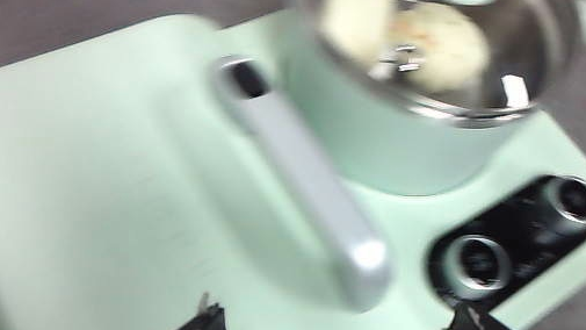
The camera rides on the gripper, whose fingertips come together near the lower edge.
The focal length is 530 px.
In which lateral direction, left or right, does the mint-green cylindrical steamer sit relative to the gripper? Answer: right
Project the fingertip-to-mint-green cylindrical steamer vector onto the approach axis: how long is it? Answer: around 208mm
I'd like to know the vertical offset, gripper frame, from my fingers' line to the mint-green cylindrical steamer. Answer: 53mm up
